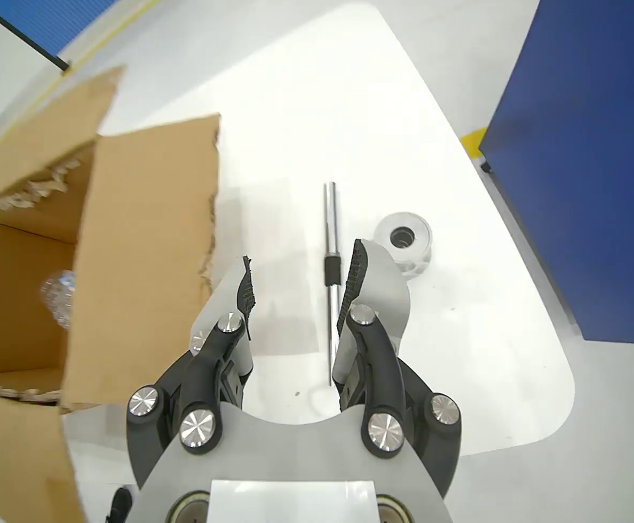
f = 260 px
the stubby silver cylinder at column 404, row 242 further than 20 inches from cam
Return JSON.
=> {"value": false}
Now find how far the thin metal rod at column 329, row 222 is from the stubby silver cylinder at column 404, row 242. Give it in inches. Return JSON.
=> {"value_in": 4.0}
How far is the point at column 273, row 79 from me, looking through this camera? Give it in inches. Return JSON.
=> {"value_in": 14.8}
The point at column 83, row 159 closer than the point at column 119, row 457? Return JSON.
=> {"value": true}
